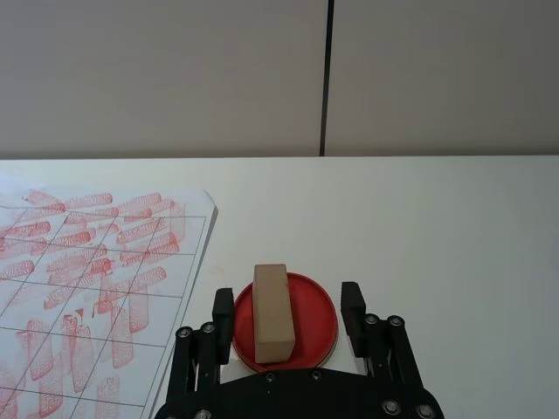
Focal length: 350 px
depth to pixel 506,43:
24.6 centimeters
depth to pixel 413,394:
10.4 centimeters
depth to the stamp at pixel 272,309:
18.4 centimeters
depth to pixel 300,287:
22.8 centimeters
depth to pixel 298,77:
27.2 centimeters
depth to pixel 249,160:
32.6 centimeters
